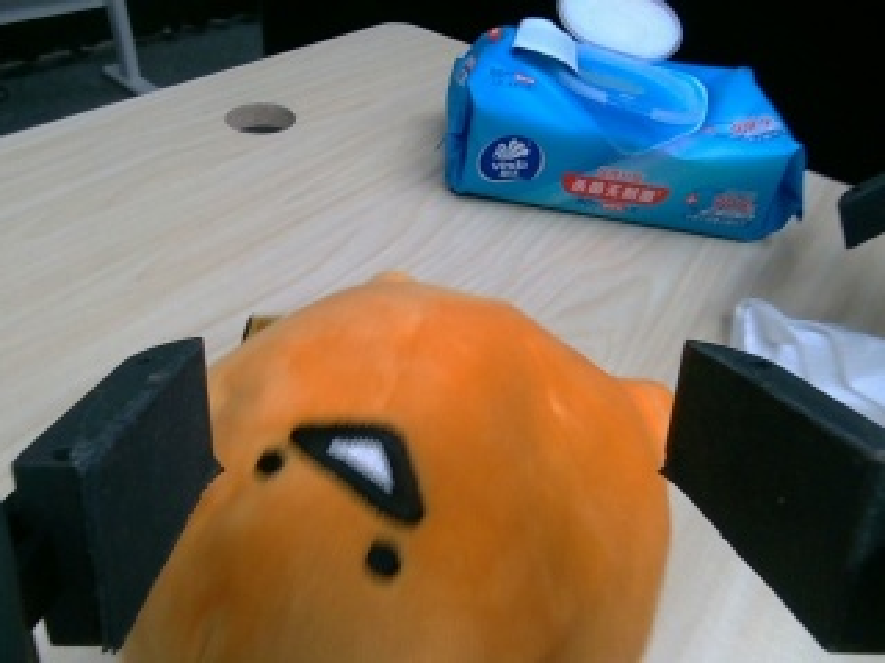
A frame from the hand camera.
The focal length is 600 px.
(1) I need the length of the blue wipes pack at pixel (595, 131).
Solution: Roughly 0.195 meters
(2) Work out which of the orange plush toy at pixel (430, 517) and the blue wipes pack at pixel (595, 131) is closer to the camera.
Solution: The orange plush toy
